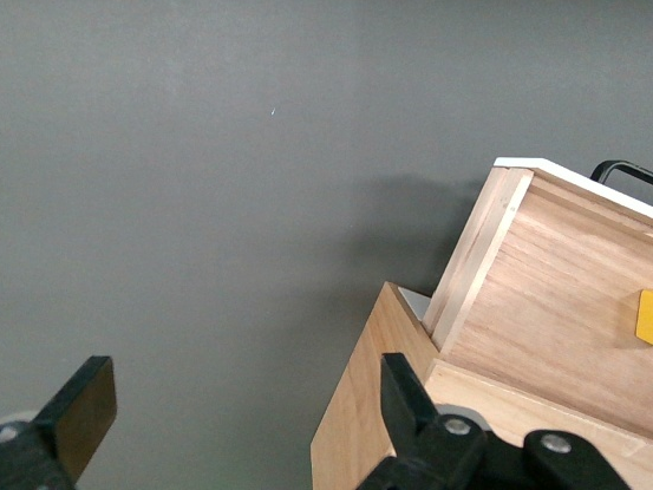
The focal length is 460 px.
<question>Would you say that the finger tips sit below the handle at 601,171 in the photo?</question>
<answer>Yes.</answer>
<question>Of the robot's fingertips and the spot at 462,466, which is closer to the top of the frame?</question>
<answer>The robot's fingertips are closer to the top edge than the spot at 462,466.</answer>
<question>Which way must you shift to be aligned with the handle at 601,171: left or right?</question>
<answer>Right for the handle at 601,171.</answer>
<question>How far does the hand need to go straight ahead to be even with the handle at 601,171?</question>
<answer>25.4 centimeters from the fingertips.</answer>
